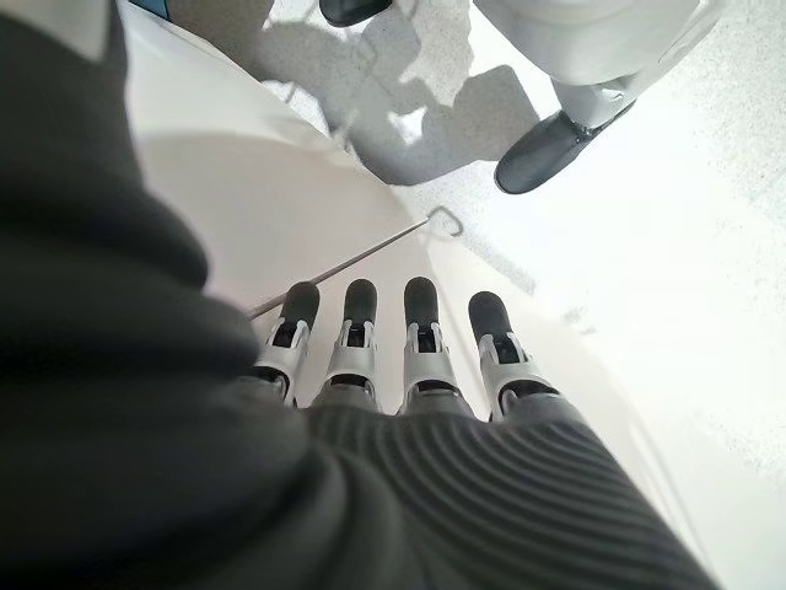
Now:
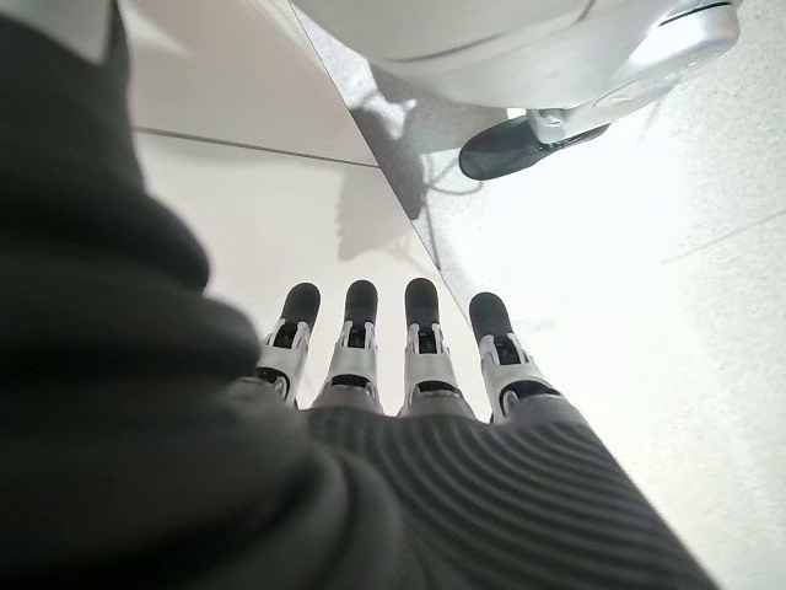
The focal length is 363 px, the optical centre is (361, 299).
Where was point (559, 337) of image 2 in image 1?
[680, 313]
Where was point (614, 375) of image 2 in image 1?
[758, 331]
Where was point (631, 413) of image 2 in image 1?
out of view
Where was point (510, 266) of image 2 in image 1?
[594, 260]
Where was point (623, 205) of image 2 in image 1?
[686, 160]
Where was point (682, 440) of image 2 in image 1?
out of view
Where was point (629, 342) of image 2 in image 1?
[757, 291]
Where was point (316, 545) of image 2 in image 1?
on the gripper
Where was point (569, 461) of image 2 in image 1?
on the gripper
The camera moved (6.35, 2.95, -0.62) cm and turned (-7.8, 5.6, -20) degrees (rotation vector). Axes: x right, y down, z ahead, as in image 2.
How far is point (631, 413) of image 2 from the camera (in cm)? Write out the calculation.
Same point in image 1: out of view, so can't triangulate
Estimated depth ≈ 50.2 cm
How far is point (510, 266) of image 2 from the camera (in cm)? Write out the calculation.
Same point in image 1: (594, 260)
Lens distortion: small
Without the rotation = (594, 260) rotated by (7.8, -5.6, 20) degrees = (557, 287)
Disparity in x = 557 - 510 = 47 px
Pixels from centre = 557 - 361 = 196 px
Depth = (focal length × move right - pixels from centre × move ahead) / disparity = (363 × 6.35 - 196 × (-0.62)) / 47 = (2305.05 - (-121.52)) / 47 = 2426.57 / 47 = 51.6 cm
